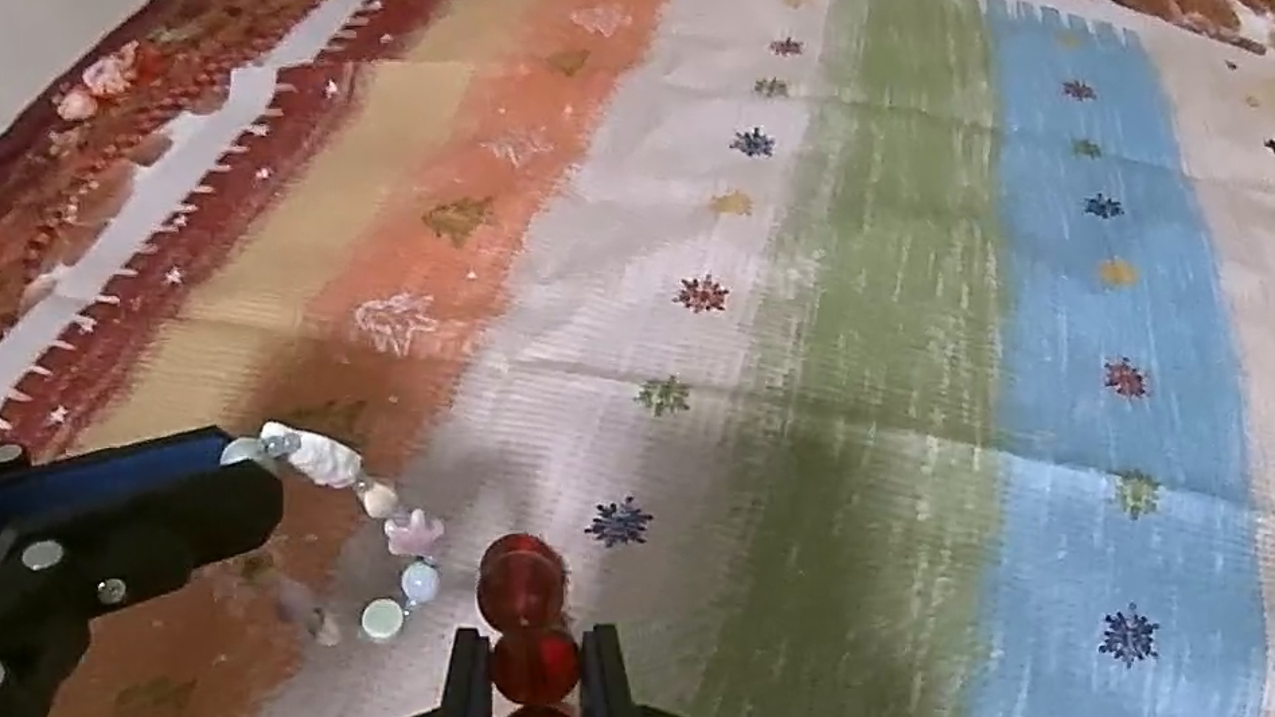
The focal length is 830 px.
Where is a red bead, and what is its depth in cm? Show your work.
Location: (521, 573)
Opposite edges: (521, 534), (521, 627)
Span in the image = 627 − 534 = 93 px
True span ≈ 1.5 cm
Distance from the camera = focal length × true span / span in the image = 830 × 1.5 / 93 = 13.4 cm
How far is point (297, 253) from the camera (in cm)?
42.4
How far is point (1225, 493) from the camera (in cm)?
24.1
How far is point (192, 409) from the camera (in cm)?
37.2
